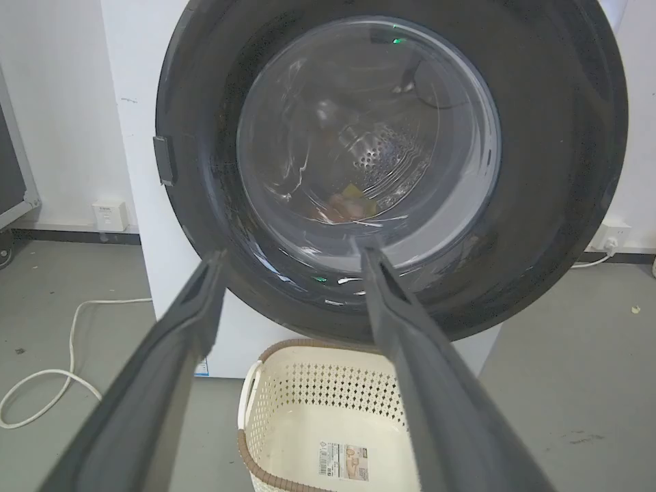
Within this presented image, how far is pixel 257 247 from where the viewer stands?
1.582 ft

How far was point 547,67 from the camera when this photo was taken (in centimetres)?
34.6

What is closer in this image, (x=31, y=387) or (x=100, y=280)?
(x=31, y=387)

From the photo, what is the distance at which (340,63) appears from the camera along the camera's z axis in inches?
16.01

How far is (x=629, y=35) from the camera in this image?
34.59 inches

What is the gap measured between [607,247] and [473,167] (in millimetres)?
1047

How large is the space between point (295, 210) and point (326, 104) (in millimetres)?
158

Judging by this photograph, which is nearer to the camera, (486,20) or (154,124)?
(486,20)

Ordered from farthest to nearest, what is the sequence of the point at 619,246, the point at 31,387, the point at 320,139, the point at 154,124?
the point at 619,246
the point at 31,387
the point at 320,139
the point at 154,124

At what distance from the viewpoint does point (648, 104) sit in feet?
3.21

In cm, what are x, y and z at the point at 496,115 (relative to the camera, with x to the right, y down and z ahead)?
(20.0, -15.6, 40.7)

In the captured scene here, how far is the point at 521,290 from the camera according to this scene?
1.349 ft

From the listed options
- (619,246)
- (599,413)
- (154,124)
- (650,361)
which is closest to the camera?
(154,124)

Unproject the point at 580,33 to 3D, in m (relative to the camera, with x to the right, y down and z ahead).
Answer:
(0.233, -0.197, 0.309)

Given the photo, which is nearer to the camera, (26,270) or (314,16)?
(314,16)

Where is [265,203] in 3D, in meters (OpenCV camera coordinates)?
(-0.094, -0.063, 0.490)

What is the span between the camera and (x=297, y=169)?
48.4 cm

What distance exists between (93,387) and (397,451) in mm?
594

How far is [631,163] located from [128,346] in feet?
4.99

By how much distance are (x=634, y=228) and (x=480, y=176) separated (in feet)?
3.71

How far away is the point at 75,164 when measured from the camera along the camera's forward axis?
973 millimetres

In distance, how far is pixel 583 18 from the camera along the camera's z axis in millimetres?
301

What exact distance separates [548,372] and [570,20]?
2.437 feet
